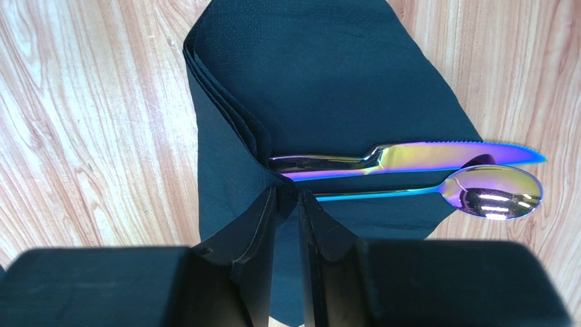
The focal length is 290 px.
The knife at [423, 156] would linger in the frame longest under a pan in which direction, left or right?
1) left 2) right
2
If you covered the left half of this photo with your hand, would most of the knife at [423, 156] still be visible?
1) yes 2) no
1
